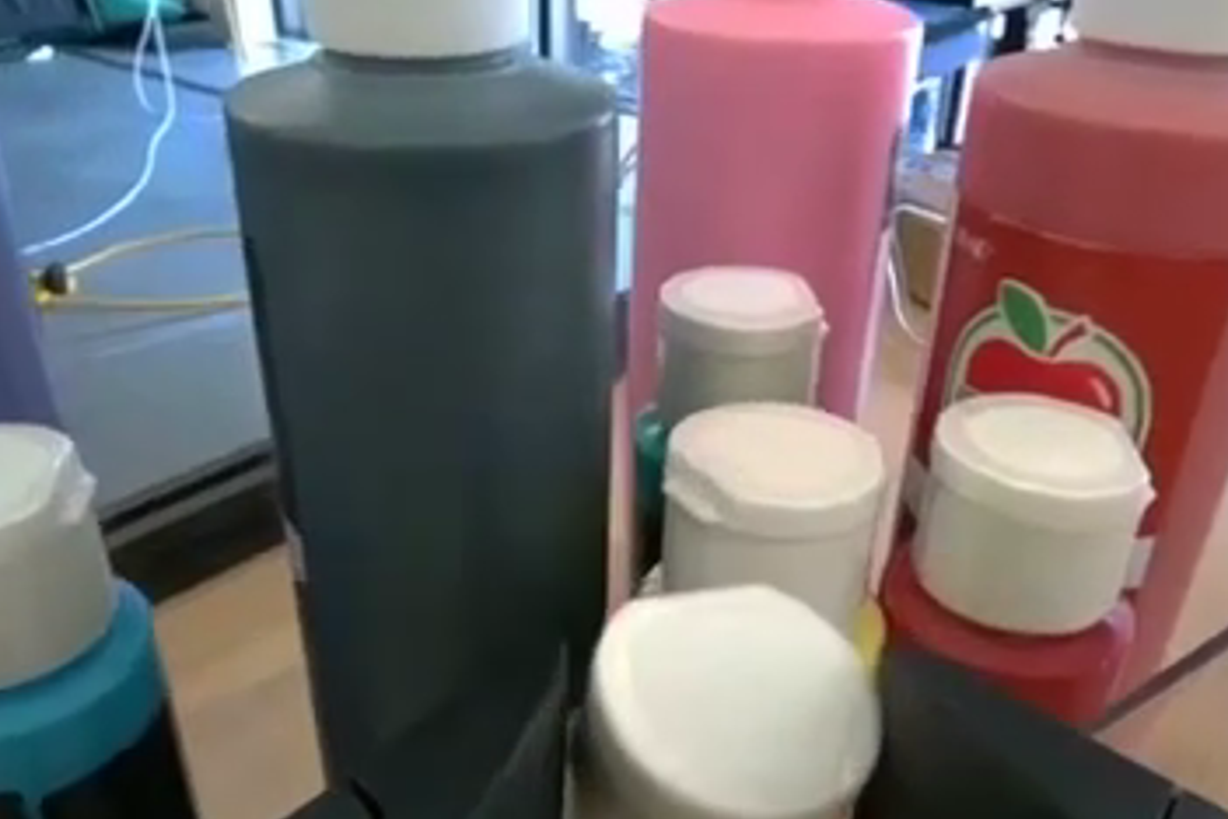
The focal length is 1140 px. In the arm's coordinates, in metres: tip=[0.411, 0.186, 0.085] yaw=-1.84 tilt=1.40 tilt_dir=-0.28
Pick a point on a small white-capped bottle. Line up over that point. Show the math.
Small white-capped bottle: at (715, 743)
Where the gripper would land: (717, 691)
Offset right in the picture ~ -0.002 m
Offset up in the picture ~ -0.014 m
Picture right, in the arm's axes = (cos(yaw), sin(yaw)) = (cos(-1.84), sin(-1.84)) = (-0.266, -0.964)
Picture up, in the arm's axes = (-sin(yaw), cos(yaw)) = (0.964, -0.266)
Move = offset right * picture right + offset up * picture up = -0.002 * (-0.266, -0.964) + (-0.014) * (0.964, -0.266) = (-0.013, 0.006) m
Goal = tip + move = (0.411, 0.186) + (-0.013, 0.006) = (0.398, 0.192) m
Distance to move = sqrt((-0.013)**2 + 0.006**2) = 0.014 m
Lined up to begin with (within 0.02 m)? 0.014 < 0.02, so yes
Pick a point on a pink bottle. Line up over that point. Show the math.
Pink bottle: at (774, 134)
Where the gripper would land: (717, 691)
Offset right in the picture ~ 0.014 m
Offset up in the picture ~ 0.106 m
Picture right, in the arm's axes = (cos(yaw), sin(yaw)) = (cos(-1.84), sin(-1.84)) = (-0.266, -0.964)
Picture up, in the arm's axes = (-sin(yaw), cos(yaw)) = (0.964, -0.266)
Move = offset right * picture right + offset up * picture up = 0.014 * (-0.266, -0.964) + 0.106 * (0.964, -0.266) = (0.098, -0.042) m
Goal = tip + move = (0.411, 0.186) + (0.098, -0.042) = (0.509, 0.144) m
Distance to move = sqrt(0.098**2 + (-0.042)**2) = 0.107 m
Lined up to begin with (within 0.02 m)? 0.107 >= 0.02, so no
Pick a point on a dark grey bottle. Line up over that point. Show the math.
Dark grey bottle: at (432, 313)
Where the gripper would land: (717, 691)
Offset right in the picture ~ -0.033 m
Offset up in the picture ~ 0.041 m
Picture right, in the arm's axes = (cos(yaw), sin(yaw)) = (cos(-1.84), sin(-1.84)) = (-0.266, -0.964)
Picture up, in the arm's axes = (-sin(yaw), cos(yaw)) = (0.964, -0.266)
Move = offset right * picture right + offset up * picture up = -0.033 * (-0.266, -0.964) + 0.041 * (0.964, -0.266) = (0.048, 0.021) m
Goal = tip + move = (0.411, 0.186) + (0.048, 0.021) = (0.459, 0.207) m
Distance to move = sqrt(0.048**2 + 0.021**2) = 0.052 m
Lined up to begin with (within 0.02 m)? 0.052 >= 0.02, so no
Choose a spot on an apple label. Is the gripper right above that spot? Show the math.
Apple label: at (1128, 274)
Where the gripper would land: (717, 691)
Offset right in the picture ~ 0.056 m
Offset up in the picture ~ 0.057 m
Picture right, in the arm's axes = (cos(yaw), sin(yaw)) = (cos(-1.84), sin(-1.84)) = (-0.266, -0.964)
Picture up, in the arm's axes = (-sin(yaw), cos(yaw)) = (0.964, -0.266)
Move = offset right * picture right + offset up * picture up = 0.056 * (-0.266, -0.964) + 0.057 * (0.964, -0.266) = (0.040, -0.069) m
Goal = tip + move = (0.411, 0.186) + (0.040, -0.069) = (0.451, 0.117) m
Distance to move = sqrt(0.040**2 + (-0.069)**2) = 0.080 m
Lined up (within 0.02 m)? 0.080 >= 0.02, so no
